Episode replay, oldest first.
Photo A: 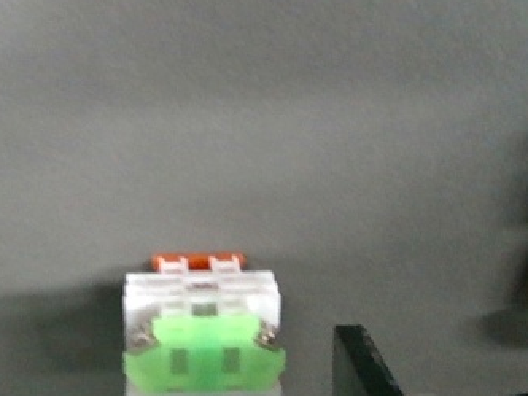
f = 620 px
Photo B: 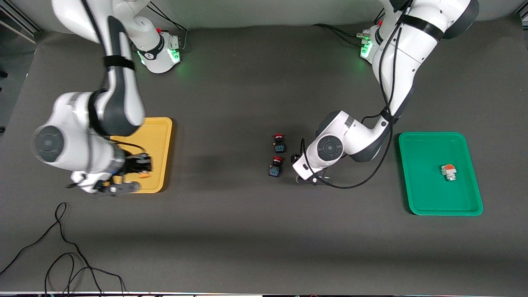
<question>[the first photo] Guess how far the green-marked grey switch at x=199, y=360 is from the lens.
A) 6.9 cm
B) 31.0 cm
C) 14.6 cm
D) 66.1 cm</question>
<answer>C</answer>
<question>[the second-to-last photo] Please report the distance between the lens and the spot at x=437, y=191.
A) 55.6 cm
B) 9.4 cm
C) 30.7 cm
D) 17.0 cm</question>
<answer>D</answer>
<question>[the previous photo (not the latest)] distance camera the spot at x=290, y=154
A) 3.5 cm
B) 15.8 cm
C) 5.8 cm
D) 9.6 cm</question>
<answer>B</answer>
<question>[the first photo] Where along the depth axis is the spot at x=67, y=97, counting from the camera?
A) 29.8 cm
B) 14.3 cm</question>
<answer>B</answer>
